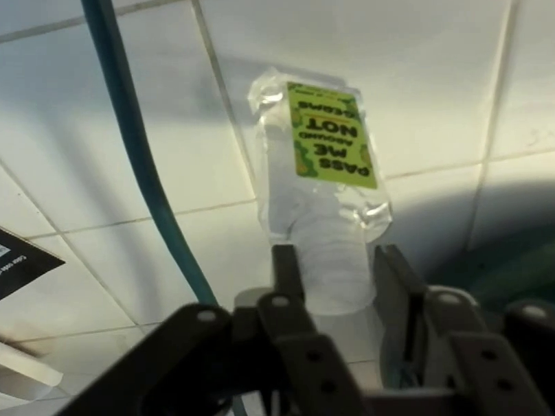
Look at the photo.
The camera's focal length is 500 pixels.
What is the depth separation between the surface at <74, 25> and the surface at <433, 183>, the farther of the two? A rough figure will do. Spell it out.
Three inches.
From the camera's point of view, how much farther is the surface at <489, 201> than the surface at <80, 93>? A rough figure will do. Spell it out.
Three inches.
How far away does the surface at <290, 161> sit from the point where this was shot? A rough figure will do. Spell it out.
Seven inches.
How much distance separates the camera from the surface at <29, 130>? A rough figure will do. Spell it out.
Eight inches.
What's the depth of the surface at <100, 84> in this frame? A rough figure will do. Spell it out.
Eight inches.
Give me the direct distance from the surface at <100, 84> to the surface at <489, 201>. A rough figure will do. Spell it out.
Eight inches.
